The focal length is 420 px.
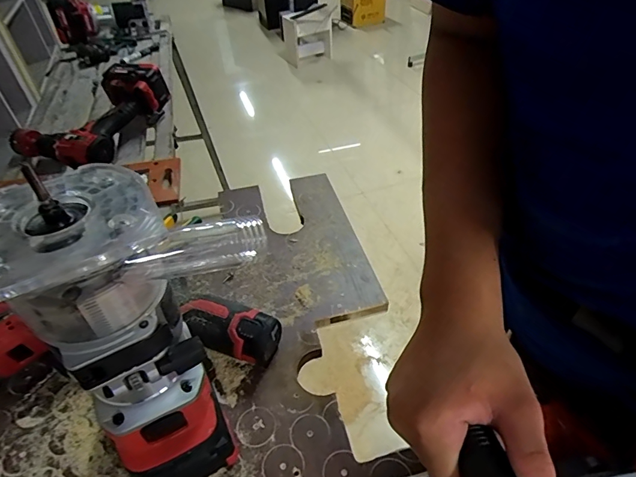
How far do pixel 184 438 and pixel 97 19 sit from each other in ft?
4.680

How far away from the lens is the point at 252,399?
39.0cm

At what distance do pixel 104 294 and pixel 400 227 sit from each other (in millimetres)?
1779

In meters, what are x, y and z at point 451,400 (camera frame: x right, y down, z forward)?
(0.077, 0.094, 0.241)

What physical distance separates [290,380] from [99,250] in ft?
0.874

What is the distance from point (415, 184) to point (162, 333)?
6.544ft

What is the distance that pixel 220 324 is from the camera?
1.317 feet

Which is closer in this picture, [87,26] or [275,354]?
[275,354]

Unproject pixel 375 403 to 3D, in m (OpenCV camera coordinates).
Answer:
(0.183, 0.522, 1.319)

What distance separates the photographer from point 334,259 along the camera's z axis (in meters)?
0.525

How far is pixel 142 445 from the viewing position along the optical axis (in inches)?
11.44

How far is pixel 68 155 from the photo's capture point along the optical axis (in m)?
0.700

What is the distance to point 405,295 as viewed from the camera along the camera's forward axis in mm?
1626

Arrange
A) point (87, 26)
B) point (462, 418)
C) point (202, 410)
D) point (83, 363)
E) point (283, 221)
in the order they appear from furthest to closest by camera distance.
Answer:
point (283, 221) → point (87, 26) → point (202, 410) → point (462, 418) → point (83, 363)

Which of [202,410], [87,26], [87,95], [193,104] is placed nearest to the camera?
[202,410]

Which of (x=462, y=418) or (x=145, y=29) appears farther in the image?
(x=145, y=29)

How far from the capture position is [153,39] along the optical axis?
52.90 inches

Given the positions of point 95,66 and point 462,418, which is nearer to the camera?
point 462,418

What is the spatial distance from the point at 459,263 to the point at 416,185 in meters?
1.899

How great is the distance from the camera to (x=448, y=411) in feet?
0.781

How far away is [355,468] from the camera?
34.5cm

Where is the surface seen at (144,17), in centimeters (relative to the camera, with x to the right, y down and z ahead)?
(-56.5, -71.9, 135.5)

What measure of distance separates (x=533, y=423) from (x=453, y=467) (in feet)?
0.163
